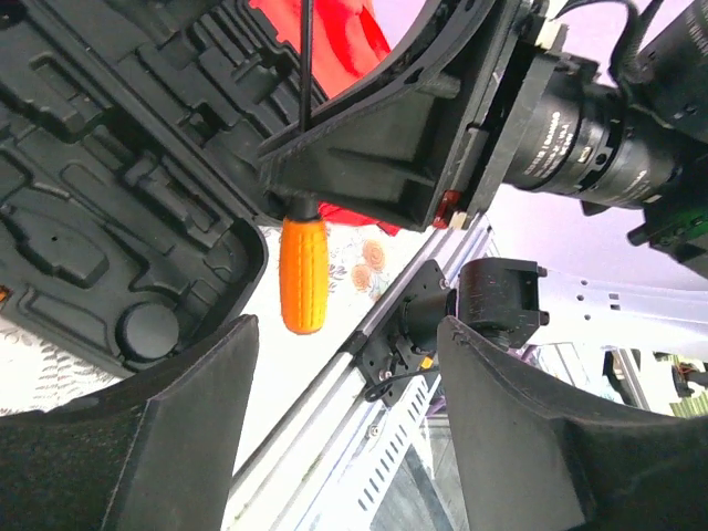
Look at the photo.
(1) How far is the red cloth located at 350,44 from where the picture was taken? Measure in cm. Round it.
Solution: The depth is 47 centimetres.
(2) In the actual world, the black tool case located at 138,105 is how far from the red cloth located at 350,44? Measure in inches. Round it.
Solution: Approximately 11 inches.
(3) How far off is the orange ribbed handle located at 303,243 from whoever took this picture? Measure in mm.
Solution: Approximately 212 millimetres.
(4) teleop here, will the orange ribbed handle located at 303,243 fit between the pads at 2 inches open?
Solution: Yes
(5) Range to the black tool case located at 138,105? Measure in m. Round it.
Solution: Around 0.29 metres.
